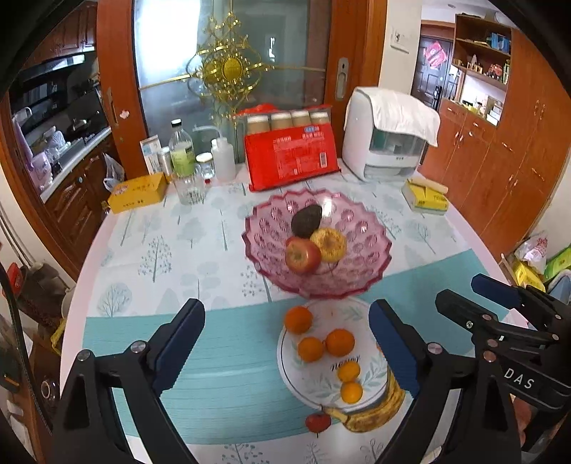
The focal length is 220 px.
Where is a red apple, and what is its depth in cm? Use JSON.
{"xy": [302, 255], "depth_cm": 36.6}
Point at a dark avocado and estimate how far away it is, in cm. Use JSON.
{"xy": [306, 221], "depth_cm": 41.8}
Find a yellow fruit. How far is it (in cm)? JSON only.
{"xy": [328, 245], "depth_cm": 39.6}
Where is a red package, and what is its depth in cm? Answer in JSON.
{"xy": [291, 162], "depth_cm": 56.2}
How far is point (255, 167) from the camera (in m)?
0.535
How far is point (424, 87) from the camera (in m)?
1.952
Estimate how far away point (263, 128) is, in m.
0.502
